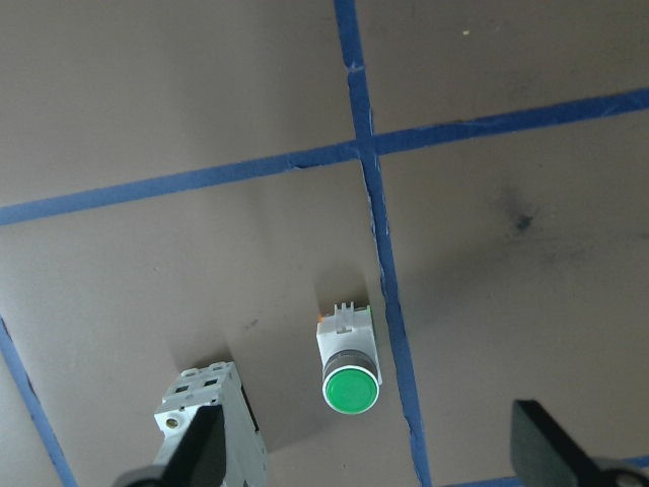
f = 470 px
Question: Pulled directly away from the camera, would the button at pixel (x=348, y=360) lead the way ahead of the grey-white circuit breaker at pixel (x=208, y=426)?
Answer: yes

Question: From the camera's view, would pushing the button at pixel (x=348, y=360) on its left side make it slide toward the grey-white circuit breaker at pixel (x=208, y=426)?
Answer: no

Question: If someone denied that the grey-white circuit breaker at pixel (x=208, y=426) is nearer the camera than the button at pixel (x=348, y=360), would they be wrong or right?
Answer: wrong

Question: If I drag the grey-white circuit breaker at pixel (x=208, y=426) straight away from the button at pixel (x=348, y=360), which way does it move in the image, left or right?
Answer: left

